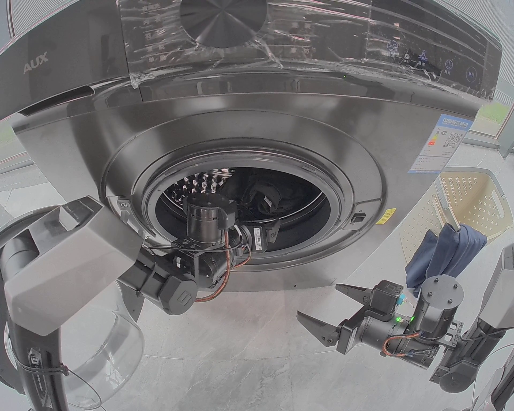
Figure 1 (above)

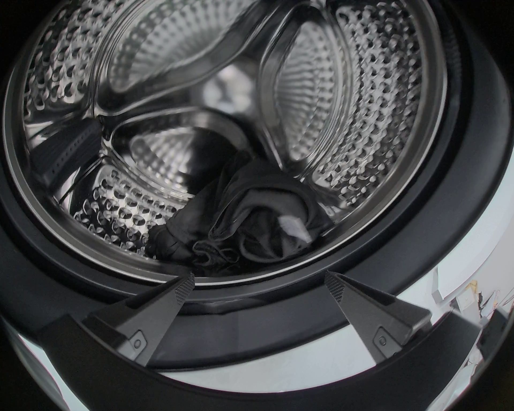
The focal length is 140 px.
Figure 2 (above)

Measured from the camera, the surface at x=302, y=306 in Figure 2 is 11.2 cm away.
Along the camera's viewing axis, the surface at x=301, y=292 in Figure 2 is 12.4 cm out.
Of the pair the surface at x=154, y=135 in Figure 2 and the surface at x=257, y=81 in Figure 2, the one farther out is the surface at x=154, y=135 in Figure 2.
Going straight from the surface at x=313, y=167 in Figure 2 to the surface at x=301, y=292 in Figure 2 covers 29.5 cm.
